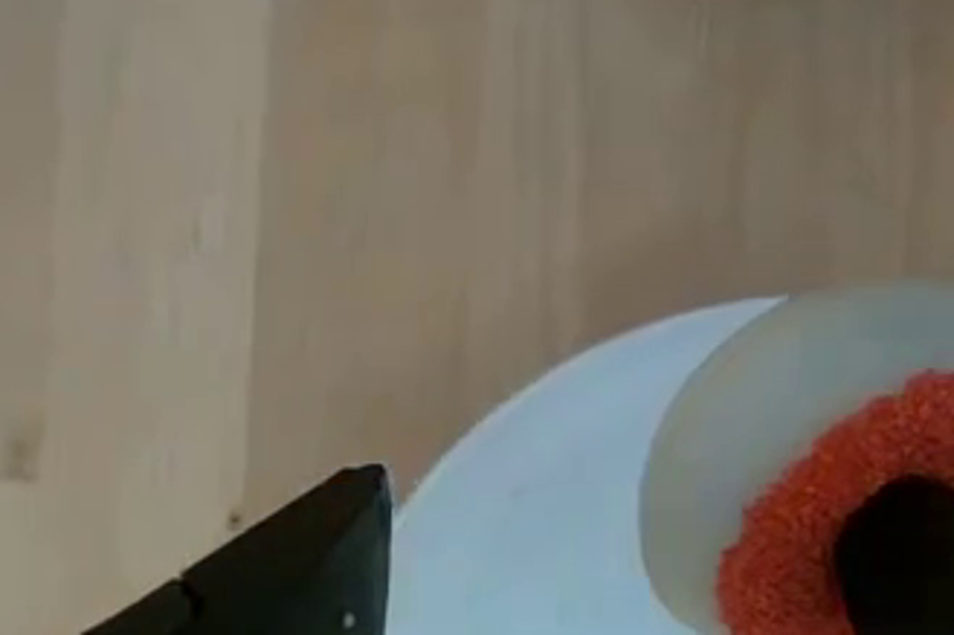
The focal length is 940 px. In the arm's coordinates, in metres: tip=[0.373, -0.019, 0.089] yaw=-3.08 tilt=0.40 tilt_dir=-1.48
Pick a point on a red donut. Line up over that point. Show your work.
Red donut: pixel (819, 508)
Spot straight below the gripper: (573, 431)
Offset right in the image ≈ 0.023 m
Offset up in the image ≈ -0.002 m
Image right, in the arm's axes = (cos(yaw), sin(yaw)) = (cos(-3.08), sin(-3.08)) = (-0.998, -0.062)
Image up, in the arm's axes = (-sin(yaw), cos(yaw)) = (0.062, -0.998)
Move = offset right · image right + offset up · image up = 0.023 · (-0.998, -0.062) + (-0.002) · (0.062, -0.998) = (-0.023, 0.001) m
New position = tip + move = (0.373, -0.019) + (-0.023, 0.001) = (0.350, -0.018) m
Distance to move = √((-0.023)² + 0.001²) = 0.023 m
Already lined up (within 0.02 m)? 0.023 ≥ 0.02, so no
